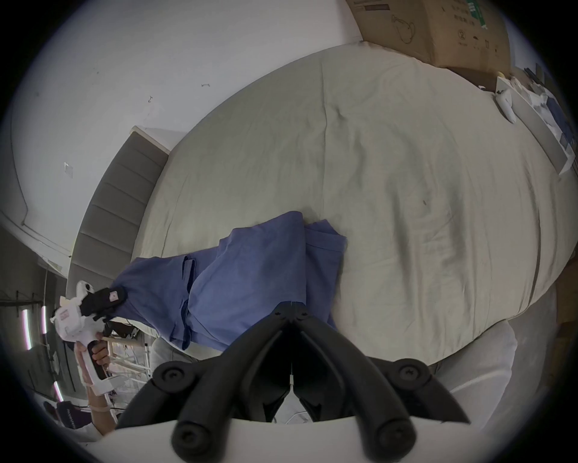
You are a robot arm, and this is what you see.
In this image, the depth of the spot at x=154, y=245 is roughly 478 mm.
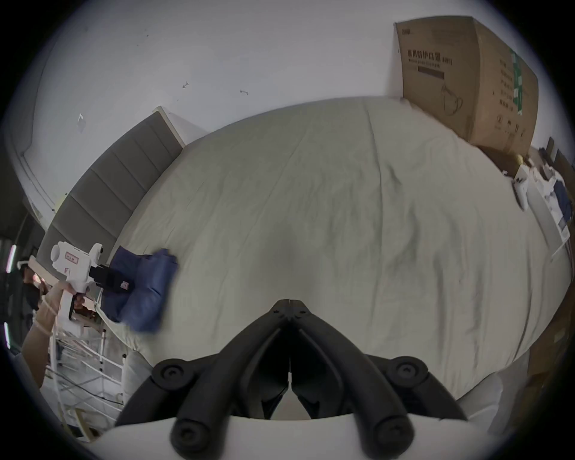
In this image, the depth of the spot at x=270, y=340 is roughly 63 mm.
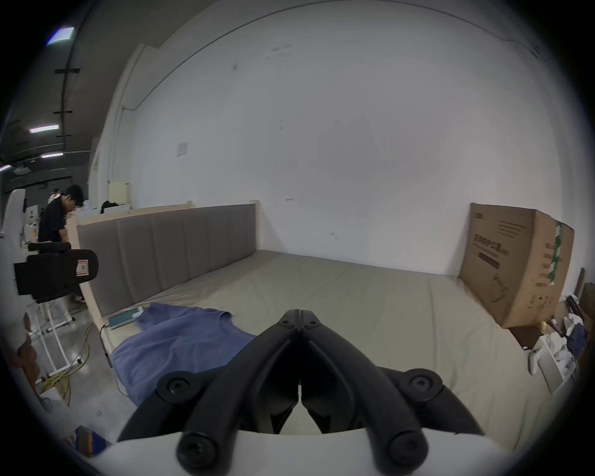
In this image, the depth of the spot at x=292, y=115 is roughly 1077 mm.
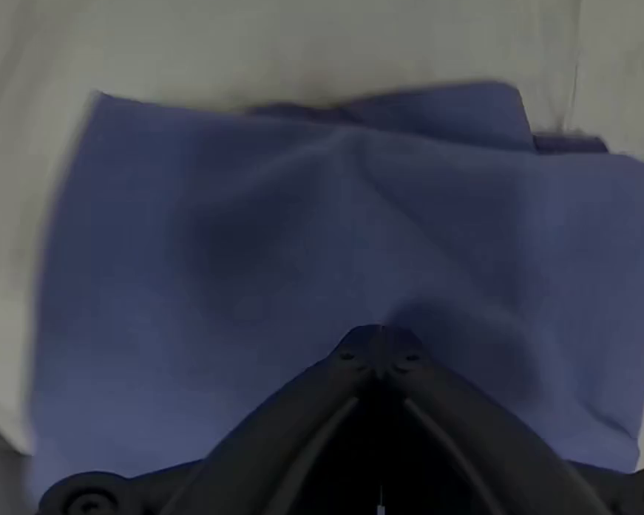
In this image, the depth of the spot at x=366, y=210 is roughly 162 mm.
